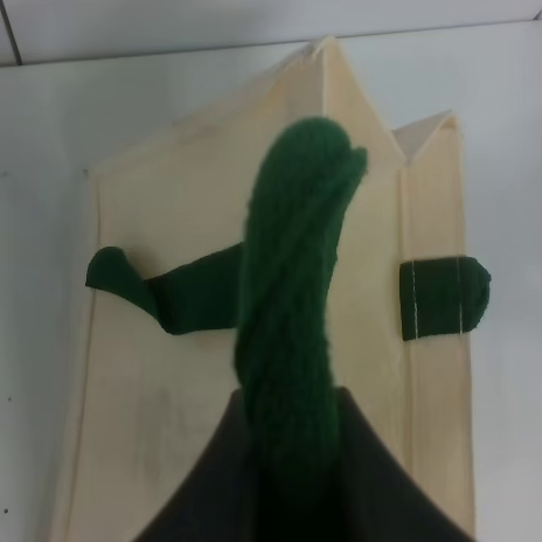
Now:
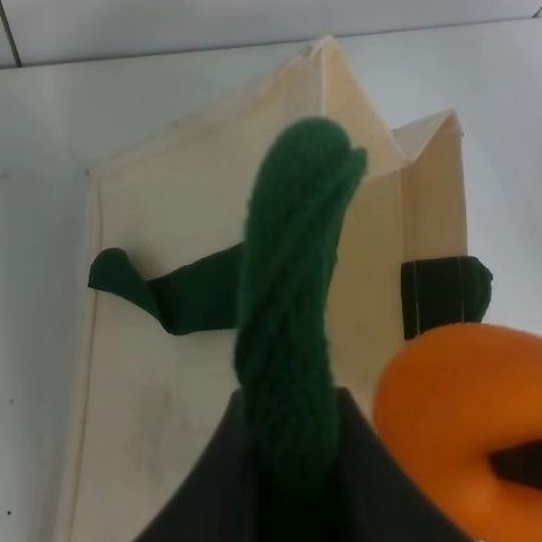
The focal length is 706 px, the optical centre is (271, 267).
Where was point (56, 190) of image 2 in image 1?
[56, 189]
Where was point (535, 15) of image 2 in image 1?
[537, 17]
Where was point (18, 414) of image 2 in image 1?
[16, 412]
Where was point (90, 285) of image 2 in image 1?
[87, 284]
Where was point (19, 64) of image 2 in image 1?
[19, 62]
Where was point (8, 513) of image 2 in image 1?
[5, 511]
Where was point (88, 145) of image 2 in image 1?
[88, 144]
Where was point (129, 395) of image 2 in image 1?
[127, 395]
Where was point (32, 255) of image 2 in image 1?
[31, 253]
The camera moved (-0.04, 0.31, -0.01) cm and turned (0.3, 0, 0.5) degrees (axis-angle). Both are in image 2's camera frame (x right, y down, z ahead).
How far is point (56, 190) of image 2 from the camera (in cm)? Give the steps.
In image 1: (56, 189)
Lens distortion: small
Without the rotation = (56, 189) rotated by (-0.3, 0, -0.5) degrees = (55, 195)
Parallax in y = 195 - 190 = 5 px, too small to triangulate
Estimated depth: about 48.7 cm
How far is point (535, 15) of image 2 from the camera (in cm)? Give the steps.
In image 1: (537, 17)
Lens distortion: small
Without the rotation = (537, 17) rotated by (-0.3, 0, -0.5) degrees = (534, 19)
Parallax in y = 19 - 15 = 4 px, too small to triangulate
Estimated depth: about 57.7 cm
